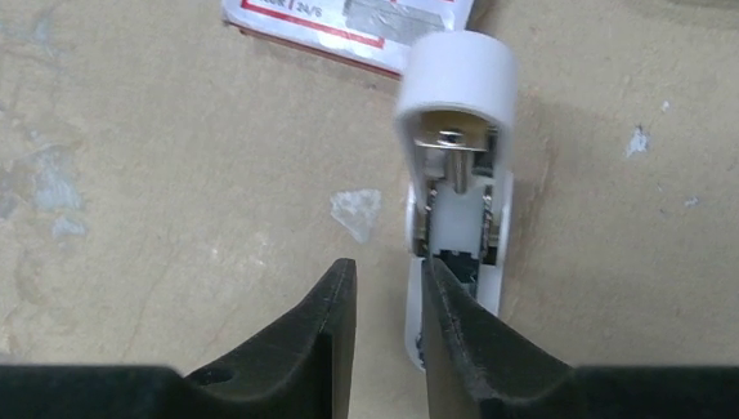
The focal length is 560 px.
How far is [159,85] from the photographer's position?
0.187 metres

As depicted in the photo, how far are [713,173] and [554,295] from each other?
5.7cm

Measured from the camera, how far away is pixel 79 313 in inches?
8.13

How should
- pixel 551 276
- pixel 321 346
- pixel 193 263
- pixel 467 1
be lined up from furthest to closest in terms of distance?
pixel 193 263 > pixel 551 276 > pixel 467 1 > pixel 321 346

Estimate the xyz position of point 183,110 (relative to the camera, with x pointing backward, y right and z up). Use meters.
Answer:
(-0.186, -0.061, 0.032)

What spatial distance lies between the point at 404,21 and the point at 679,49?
7.6 centimetres

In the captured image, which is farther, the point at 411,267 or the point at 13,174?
the point at 13,174

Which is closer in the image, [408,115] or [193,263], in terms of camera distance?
[408,115]

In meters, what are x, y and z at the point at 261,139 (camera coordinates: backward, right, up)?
(-0.181, -0.034, 0.022)

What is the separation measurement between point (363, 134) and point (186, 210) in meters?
0.067

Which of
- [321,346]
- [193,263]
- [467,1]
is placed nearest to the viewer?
[321,346]

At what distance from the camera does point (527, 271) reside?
6.62 inches

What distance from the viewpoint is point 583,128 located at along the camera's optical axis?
0.159 m

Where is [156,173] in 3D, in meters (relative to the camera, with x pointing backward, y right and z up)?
(-0.191, -0.072, 0.012)

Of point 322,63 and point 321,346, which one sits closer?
point 321,346

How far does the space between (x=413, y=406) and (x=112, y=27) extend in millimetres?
159

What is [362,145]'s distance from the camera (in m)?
0.174

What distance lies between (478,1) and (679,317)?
0.360 feet

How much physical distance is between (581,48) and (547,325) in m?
0.082

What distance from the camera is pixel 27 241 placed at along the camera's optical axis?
0.679ft

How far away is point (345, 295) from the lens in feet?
0.385

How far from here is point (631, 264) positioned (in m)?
0.161

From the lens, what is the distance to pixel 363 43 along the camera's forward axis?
0.154 meters
